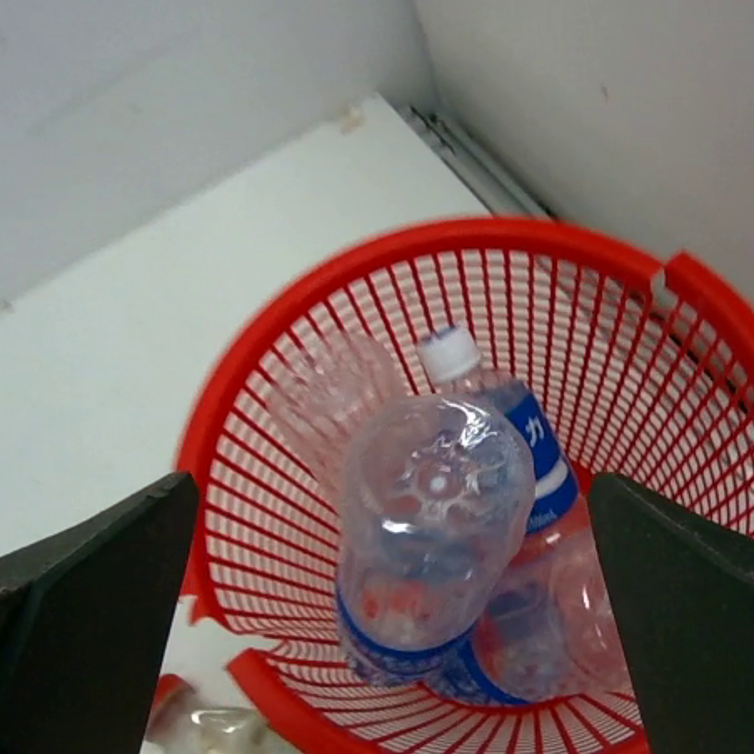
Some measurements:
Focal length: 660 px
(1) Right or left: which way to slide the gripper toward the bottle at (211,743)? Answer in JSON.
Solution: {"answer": "left"}
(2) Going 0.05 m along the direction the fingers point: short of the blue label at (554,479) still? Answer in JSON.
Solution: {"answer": true}
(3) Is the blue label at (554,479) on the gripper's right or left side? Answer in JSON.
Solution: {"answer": "right"}
